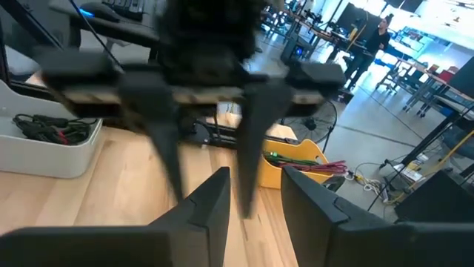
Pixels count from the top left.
The white bin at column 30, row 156 is located 15.6 inches from the end effector's fingertips.
